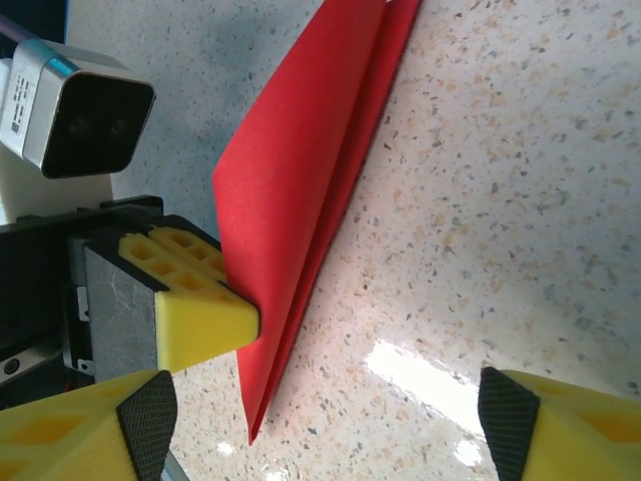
Camera distance of the sheet at pixel (x=300, y=200)?
[A] 14.0cm
[B] 7.1cm
A
Depth reading at the point at (x=325, y=325)?
[A] 17.0cm
[B] 34.1cm
A
In terms of distance to the camera, which is greater: the point at (x=546, y=157) or the point at (x=198, y=443)?
[A] the point at (x=198, y=443)
[B] the point at (x=546, y=157)
A
Guess how far the point at (x=78, y=120) is from the lens.
[A] 8.6cm
[B] 22.7cm
[C] 5.3cm
[D] 13.9cm
D
How far into the scene is the point at (x=250, y=354), counting from the camera?
[A] 25.2cm
[B] 16.2cm
B
The sheet at pixel (x=300, y=200) is how far from the point at (x=78, y=120)?
[A] 25.5cm
[B] 8.5cm
[C] 4.9cm
[D] 14.7cm
B
